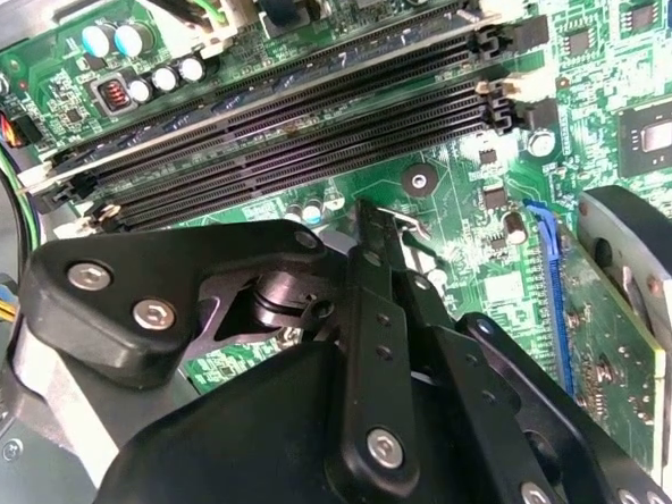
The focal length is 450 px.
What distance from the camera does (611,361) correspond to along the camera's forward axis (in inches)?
4.63

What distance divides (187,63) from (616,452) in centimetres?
13.8

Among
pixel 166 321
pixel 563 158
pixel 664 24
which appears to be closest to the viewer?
pixel 166 321

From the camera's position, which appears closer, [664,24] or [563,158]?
[664,24]

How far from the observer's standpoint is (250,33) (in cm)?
12.9

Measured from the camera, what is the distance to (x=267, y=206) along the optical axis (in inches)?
6.29

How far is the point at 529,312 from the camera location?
6.85 inches

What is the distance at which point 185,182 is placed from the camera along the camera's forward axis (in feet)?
0.497

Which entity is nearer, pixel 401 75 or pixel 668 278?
pixel 668 278

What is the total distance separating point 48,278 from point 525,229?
0.130 meters

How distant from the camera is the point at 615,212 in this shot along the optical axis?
0.354ft

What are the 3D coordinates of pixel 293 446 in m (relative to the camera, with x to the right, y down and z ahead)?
(-0.006, 0.028, 0.065)

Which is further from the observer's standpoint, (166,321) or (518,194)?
(518,194)

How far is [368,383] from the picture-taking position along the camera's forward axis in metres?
0.074

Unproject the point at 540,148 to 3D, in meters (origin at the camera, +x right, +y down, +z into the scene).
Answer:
(0.063, -0.032, 0.138)

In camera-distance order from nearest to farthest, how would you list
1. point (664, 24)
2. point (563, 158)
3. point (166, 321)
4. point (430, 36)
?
point (166, 321) < point (430, 36) < point (664, 24) < point (563, 158)

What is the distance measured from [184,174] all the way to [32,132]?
0.051 meters

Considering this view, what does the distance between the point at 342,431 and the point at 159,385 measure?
3.2 cm

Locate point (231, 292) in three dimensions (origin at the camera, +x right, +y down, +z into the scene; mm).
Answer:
(-23, 9, 99)

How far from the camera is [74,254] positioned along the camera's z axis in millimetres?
75

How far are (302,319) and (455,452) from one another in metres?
0.050

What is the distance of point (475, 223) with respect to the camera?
0.510ft

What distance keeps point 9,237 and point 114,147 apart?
0.095m
